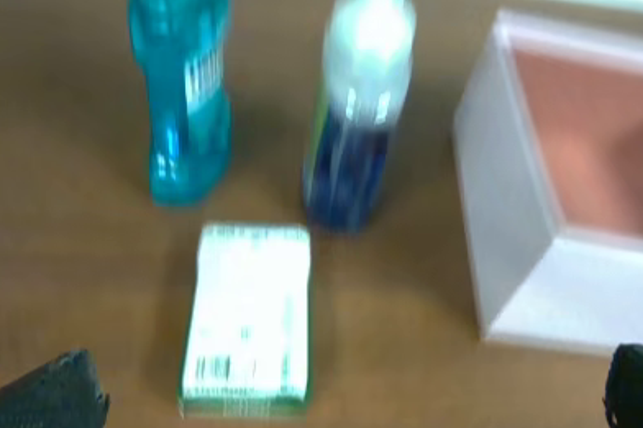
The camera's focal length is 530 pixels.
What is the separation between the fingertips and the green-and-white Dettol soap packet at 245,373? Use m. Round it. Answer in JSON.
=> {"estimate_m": 0.15}
